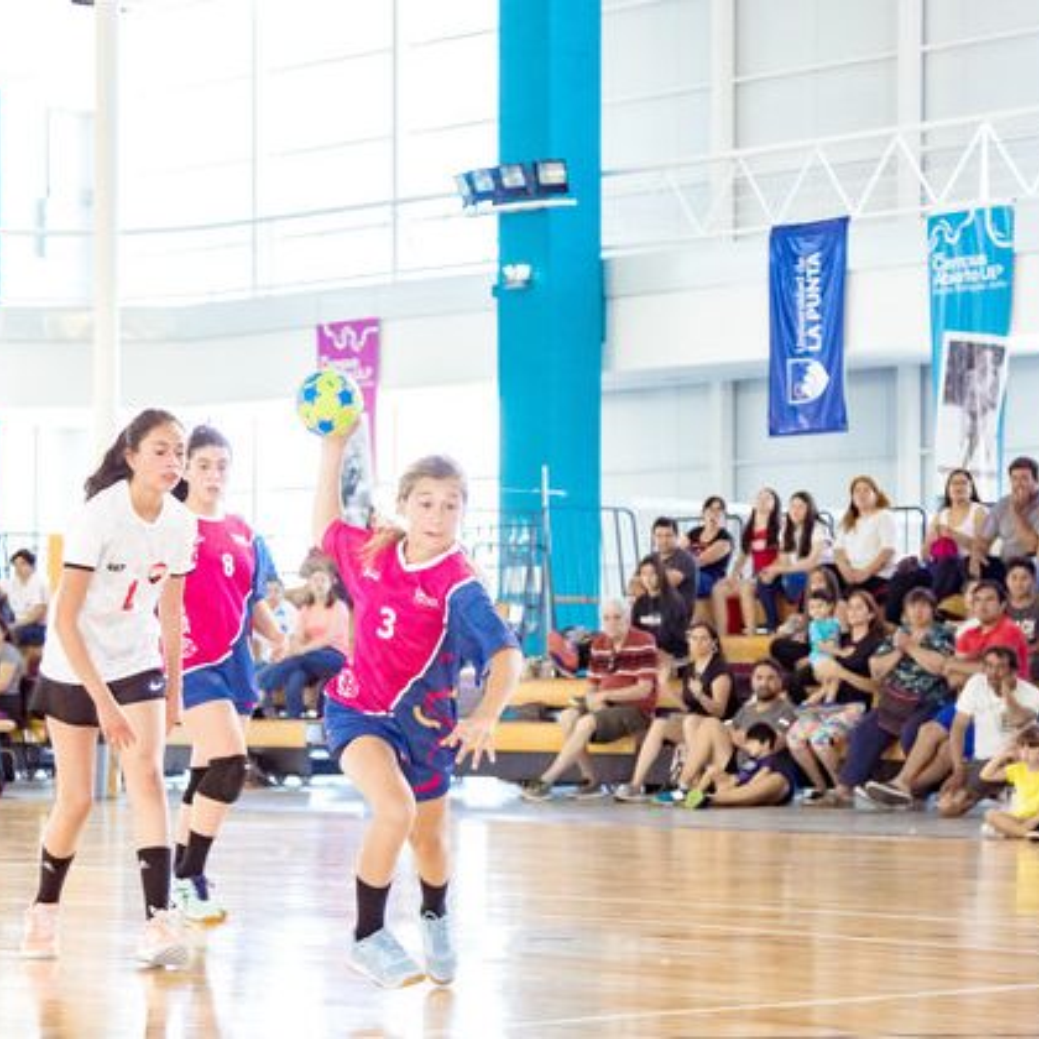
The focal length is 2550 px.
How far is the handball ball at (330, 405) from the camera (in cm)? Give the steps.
Edges: (328, 366), (328, 436)
Physical size ≈ 20.9 cm
Size in pixels = 436 - 366 = 70 px
Distance from the camera = focal length * physical size / size in pixels = 2550 * 20.9 / 70 = 761.4 cm
